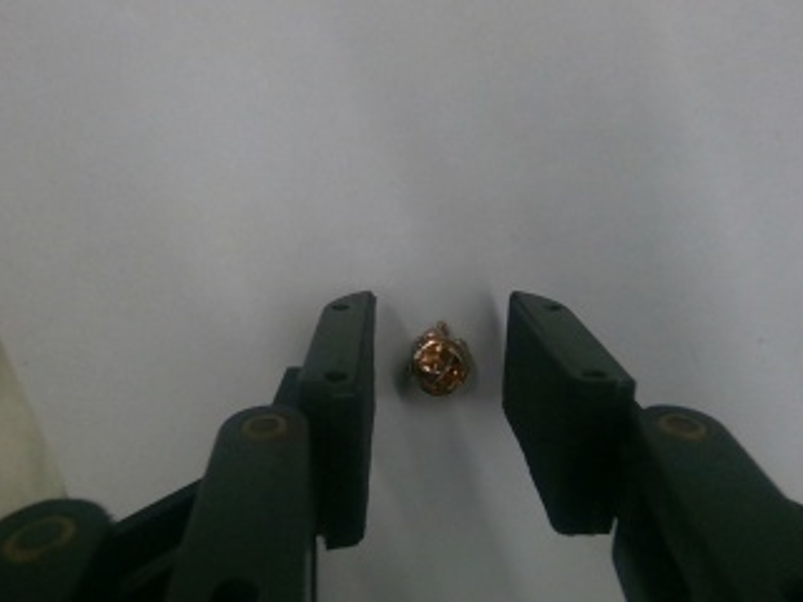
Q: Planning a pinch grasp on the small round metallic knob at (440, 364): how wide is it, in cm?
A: 1.3 cm
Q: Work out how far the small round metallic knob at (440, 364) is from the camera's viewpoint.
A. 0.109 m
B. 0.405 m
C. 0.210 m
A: A.
